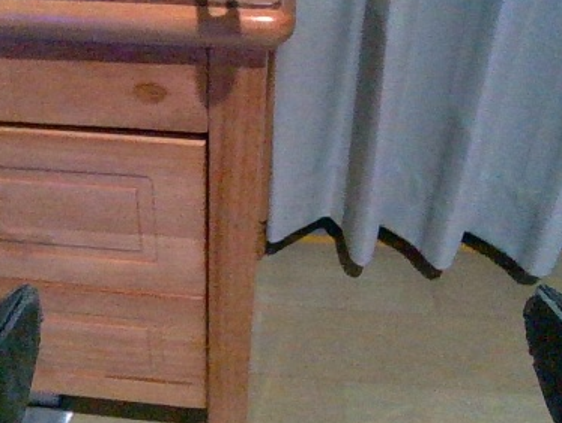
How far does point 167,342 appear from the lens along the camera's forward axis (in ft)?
1.81

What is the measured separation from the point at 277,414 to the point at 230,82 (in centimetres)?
49.6

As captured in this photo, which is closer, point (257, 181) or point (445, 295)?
point (257, 181)

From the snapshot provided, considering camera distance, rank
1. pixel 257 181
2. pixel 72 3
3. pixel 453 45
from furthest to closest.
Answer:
pixel 453 45 > pixel 257 181 > pixel 72 3

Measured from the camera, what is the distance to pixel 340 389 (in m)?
0.81

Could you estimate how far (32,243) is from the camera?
484 millimetres

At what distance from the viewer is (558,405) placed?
0.10 meters

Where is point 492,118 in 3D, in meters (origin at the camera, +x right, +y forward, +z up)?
(0.278, 0.811, 0.124)

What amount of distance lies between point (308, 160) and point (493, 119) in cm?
27.3

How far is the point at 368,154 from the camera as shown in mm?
875

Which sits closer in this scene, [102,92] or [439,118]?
[102,92]

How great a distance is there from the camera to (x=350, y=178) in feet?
3.10

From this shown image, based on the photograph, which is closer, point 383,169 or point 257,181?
point 257,181

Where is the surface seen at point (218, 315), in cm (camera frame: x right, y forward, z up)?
(-5.4, 51.6, -8.8)

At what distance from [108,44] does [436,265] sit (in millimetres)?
705

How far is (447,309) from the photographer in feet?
3.17

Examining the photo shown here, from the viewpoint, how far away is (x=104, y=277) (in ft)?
1.66

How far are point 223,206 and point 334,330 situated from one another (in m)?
0.50

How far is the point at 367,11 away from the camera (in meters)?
0.80

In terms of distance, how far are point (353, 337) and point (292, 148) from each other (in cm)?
29.4

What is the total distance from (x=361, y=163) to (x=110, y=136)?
1.756 feet

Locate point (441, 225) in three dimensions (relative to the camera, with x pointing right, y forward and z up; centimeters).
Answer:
(24.1, 93.3, -1.9)

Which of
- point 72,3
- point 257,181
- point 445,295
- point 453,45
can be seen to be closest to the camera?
point 72,3
